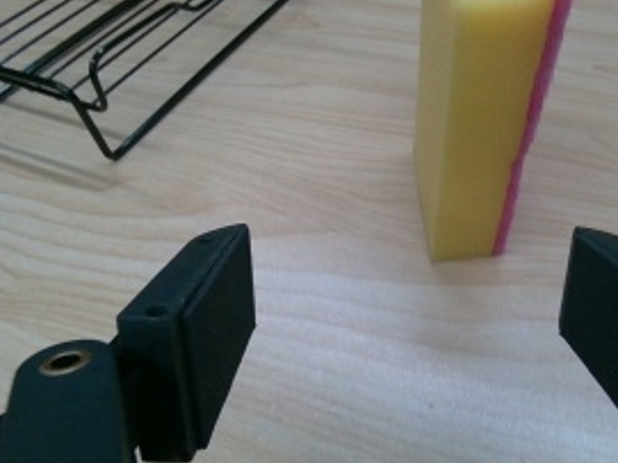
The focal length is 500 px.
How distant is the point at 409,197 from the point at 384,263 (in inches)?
1.52

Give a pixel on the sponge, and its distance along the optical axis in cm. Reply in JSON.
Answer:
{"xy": [480, 106], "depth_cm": 13.8}

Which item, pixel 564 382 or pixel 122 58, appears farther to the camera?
pixel 122 58

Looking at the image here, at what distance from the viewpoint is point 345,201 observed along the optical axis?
228 millimetres

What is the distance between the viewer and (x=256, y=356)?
187 mm

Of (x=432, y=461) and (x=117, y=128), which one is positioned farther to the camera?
(x=117, y=128)

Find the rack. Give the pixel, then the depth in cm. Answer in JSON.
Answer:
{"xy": [101, 37], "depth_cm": 35.7}

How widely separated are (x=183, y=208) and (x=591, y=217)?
0.18 metres

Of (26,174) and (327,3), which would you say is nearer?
(26,174)

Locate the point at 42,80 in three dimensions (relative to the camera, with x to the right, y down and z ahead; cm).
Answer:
(-12.0, -6.8, 24.1)

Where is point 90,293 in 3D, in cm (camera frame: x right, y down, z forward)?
(-9.0, 2.6, 21.7)

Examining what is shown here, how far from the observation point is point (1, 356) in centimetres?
20.4

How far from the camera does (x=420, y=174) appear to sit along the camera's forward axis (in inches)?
8.27

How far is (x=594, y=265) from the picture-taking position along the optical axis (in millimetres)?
88

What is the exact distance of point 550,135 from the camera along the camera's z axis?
0.24 m

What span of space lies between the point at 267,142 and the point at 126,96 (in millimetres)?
102

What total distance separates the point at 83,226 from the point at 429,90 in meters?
0.17

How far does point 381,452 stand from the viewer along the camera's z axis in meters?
0.16

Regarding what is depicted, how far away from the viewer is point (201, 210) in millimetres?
238
